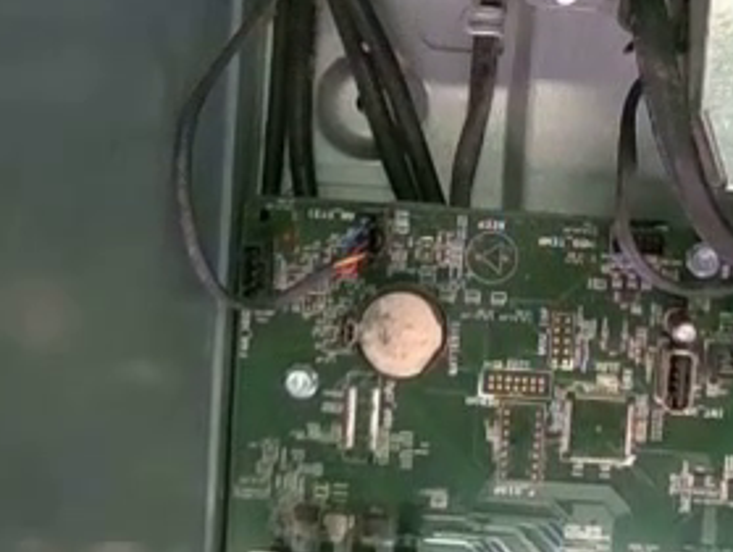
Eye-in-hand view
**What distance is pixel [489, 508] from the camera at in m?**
0.255

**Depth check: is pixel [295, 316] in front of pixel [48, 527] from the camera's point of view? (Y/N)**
N.

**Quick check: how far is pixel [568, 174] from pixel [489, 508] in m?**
0.084

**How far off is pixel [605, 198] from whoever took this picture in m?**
0.256

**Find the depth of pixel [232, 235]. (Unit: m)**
0.252

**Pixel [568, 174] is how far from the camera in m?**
0.257

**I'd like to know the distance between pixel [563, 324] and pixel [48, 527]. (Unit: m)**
0.126

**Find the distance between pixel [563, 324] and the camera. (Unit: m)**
0.248

